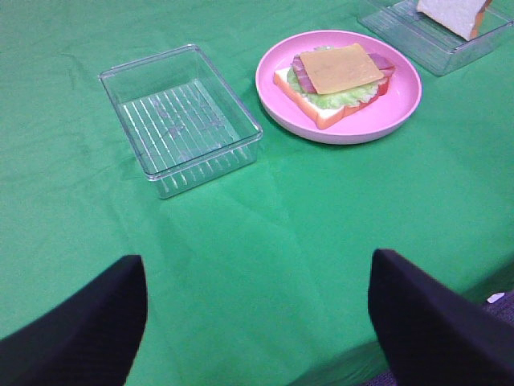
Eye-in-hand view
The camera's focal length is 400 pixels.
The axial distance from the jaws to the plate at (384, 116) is 39.3 cm.
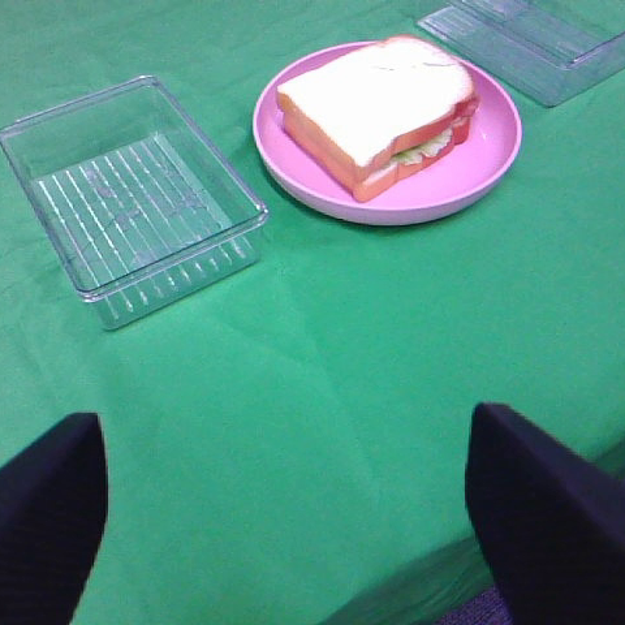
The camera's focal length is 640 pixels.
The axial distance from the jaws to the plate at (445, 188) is 38.7 cm.
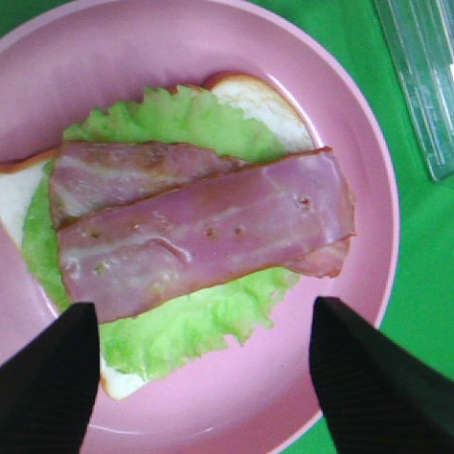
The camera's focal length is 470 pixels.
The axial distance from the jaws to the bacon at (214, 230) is 7.3 cm.
